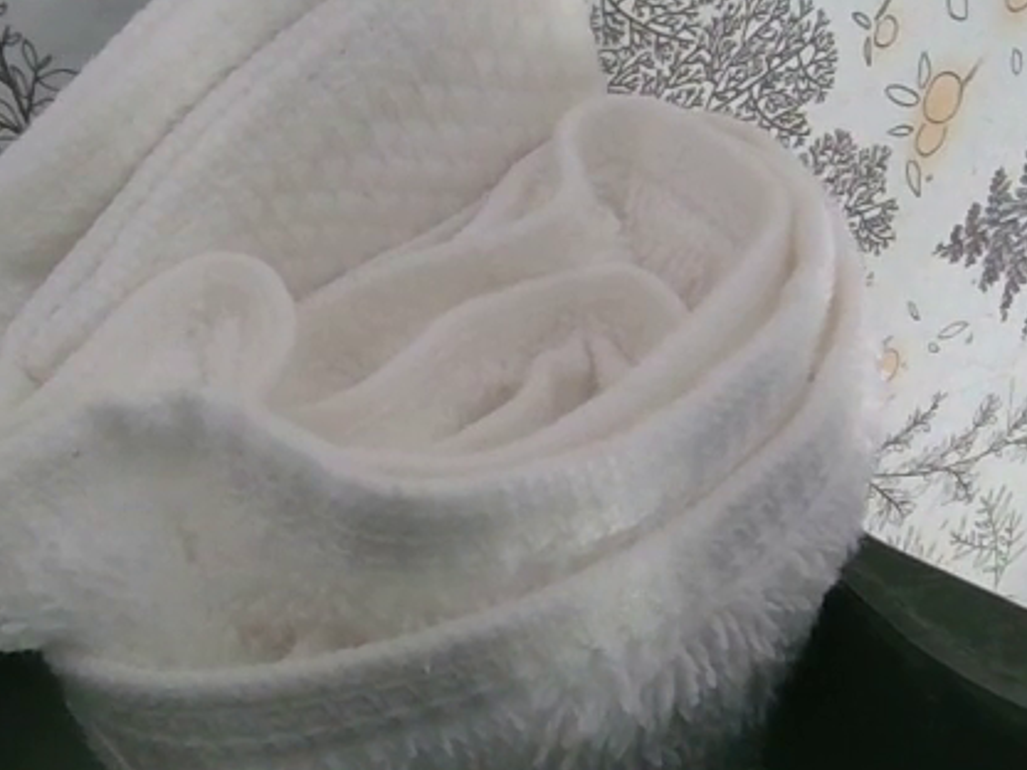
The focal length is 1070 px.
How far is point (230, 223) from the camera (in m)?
0.119
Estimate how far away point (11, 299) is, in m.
0.115
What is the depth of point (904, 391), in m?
0.238
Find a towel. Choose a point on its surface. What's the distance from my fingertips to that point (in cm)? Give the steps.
Where the fingertips would meet: pixel (435, 483), depth ≈ 14.9 cm
Towel: pixel (359, 430), depth ≈ 9.5 cm
Ahead = object depth − fingertip depth = 9.5 − 14.9 = -5.4 cm
Right of the fingertips ≈ -0.6 cm
Down from the fingertips ≈ -1.2 cm
Distance = √(ahead² + right² + down²) = √((-5.4)² + (-0.6)² + (-1.2)²) = 5.6 cm
